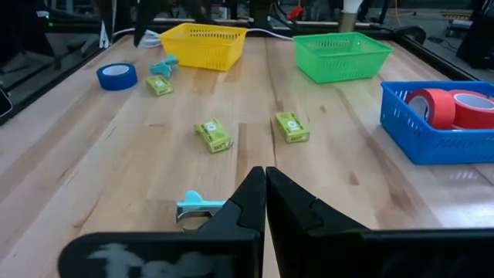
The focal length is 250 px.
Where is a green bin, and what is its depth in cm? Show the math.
Pixel: (338, 56)
Edge pixels: (296, 60), (389, 53)
Size in pixels = sqrt((389 - 296)^2 + (60 - 53)^2) = 93 px
Actual size: about 16.1 cm
Depth = focal length * actual size / size in pixels = 250 * 16.1 / 93 = 43.3 cm
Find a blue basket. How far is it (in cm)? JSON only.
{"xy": [433, 146], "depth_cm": 26.0}
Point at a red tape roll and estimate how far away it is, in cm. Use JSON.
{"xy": [431, 101], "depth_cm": 29.7}
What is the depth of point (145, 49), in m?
0.588
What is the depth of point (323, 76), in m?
0.443
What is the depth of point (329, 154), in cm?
30.2
